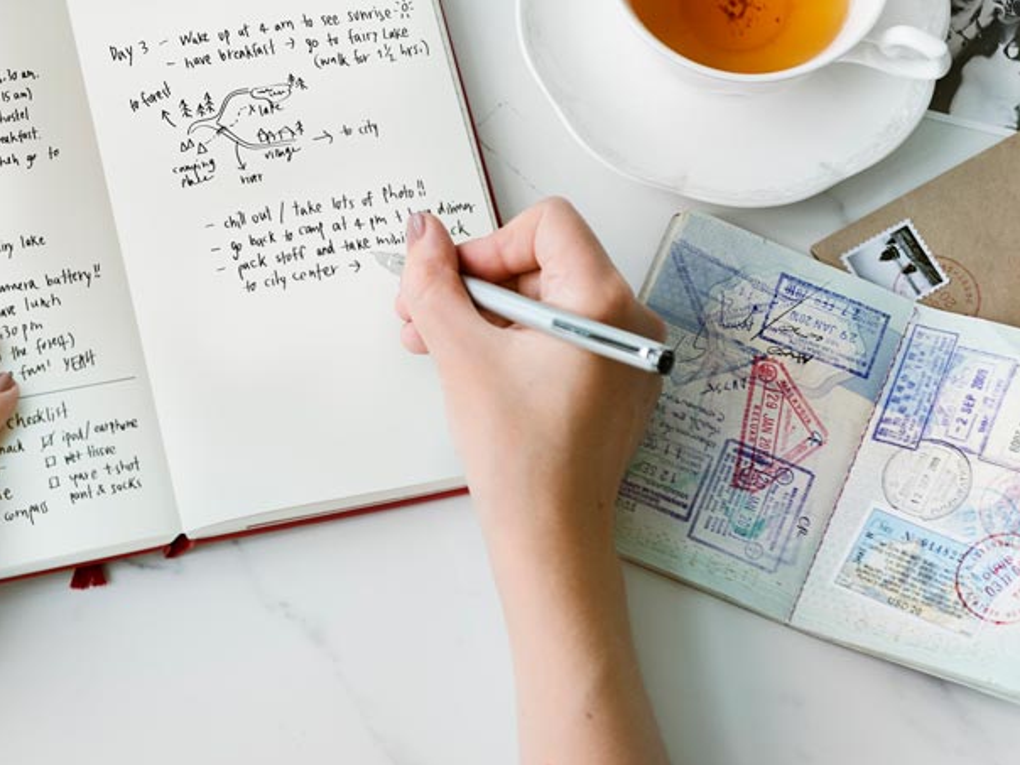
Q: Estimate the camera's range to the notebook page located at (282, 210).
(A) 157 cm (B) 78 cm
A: B
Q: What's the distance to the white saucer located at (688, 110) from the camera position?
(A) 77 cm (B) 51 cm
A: A
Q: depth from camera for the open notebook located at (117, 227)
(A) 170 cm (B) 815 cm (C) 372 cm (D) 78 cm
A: D
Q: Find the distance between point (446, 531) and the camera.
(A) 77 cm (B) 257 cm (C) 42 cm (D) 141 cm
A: A
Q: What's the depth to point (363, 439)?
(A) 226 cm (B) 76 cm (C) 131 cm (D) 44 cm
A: B
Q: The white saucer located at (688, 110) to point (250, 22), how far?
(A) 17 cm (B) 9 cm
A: A
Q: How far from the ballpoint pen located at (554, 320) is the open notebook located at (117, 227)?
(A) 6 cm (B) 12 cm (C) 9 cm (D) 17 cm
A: D
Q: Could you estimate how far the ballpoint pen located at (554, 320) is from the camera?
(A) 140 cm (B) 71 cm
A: B
